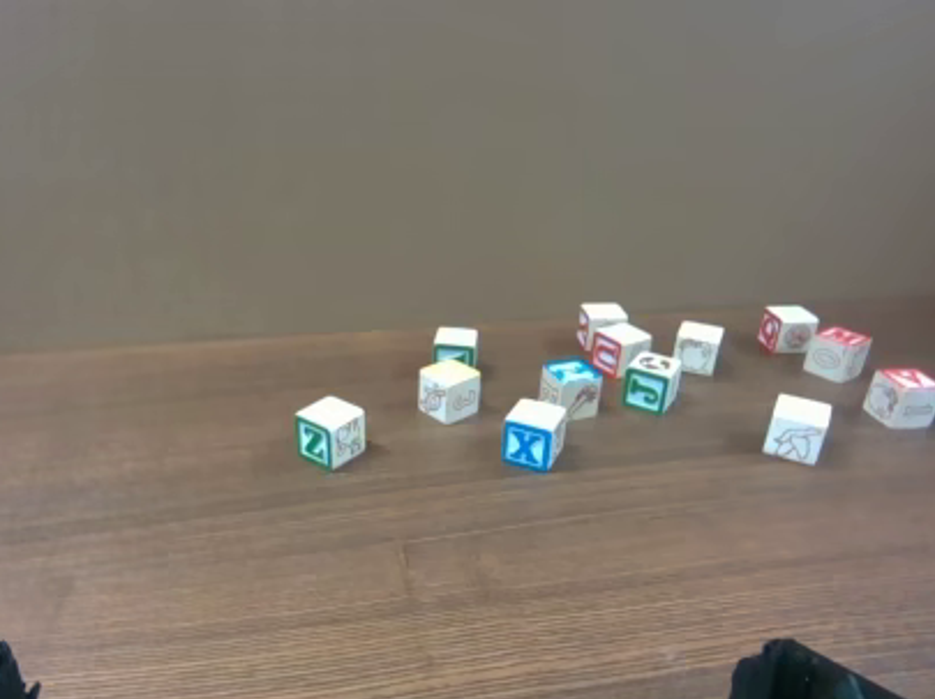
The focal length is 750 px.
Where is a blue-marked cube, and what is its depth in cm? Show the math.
Pixel: (536, 418)
Opposite edges: (527, 466), (540, 403)
Size in the image = √((540 − 527)² + (466 − 403)²) = 64 px
Physical size ≈ 3.9 cm
Depth = focal length × physical size / size in the image = 750 × 3.9 / 64 = 45.7 cm
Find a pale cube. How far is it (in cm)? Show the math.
Pixel: (802, 416)
Opposite edges: (789, 457), (806, 400)
Size in the image = √((806 − 789)² + (457 − 400)²) = 59 px
Physical size ≈ 3.7 cm
Depth = focal length × physical size / size in the image = 750 × 3.7 / 59 = 47.0 cm
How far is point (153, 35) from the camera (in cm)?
50.7
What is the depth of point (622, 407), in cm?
51.8
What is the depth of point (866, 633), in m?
0.335
